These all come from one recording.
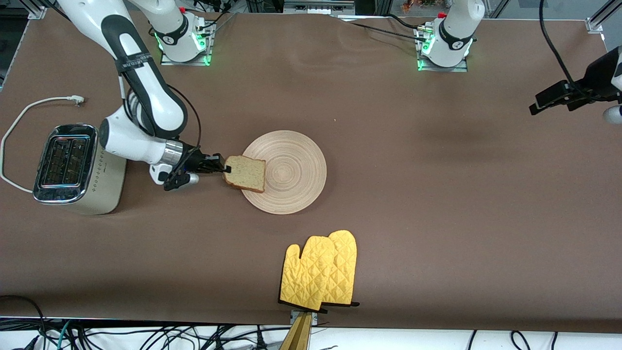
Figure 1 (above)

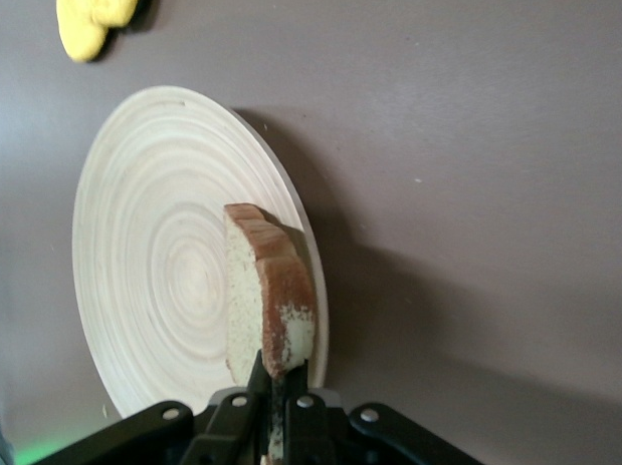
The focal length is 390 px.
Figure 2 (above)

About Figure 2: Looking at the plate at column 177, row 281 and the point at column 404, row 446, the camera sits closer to the point at column 404, row 446.
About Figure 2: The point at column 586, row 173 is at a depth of 0.17 m.
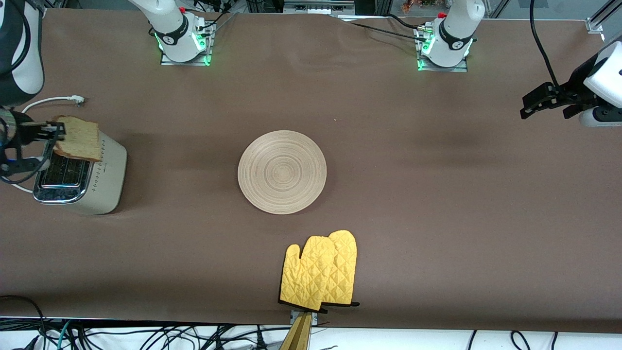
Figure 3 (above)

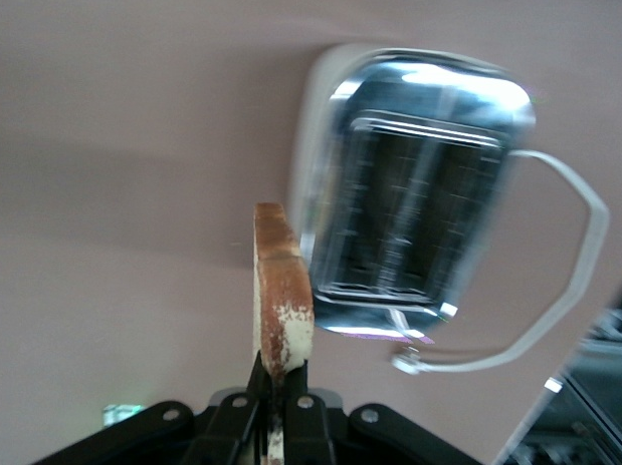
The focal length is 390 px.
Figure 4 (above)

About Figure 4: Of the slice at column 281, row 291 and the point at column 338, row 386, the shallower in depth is the slice at column 281, row 291.
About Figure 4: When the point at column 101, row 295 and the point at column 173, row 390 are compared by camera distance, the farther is the point at column 173, row 390.
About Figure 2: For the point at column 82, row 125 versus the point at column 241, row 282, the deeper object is the point at column 82, row 125.
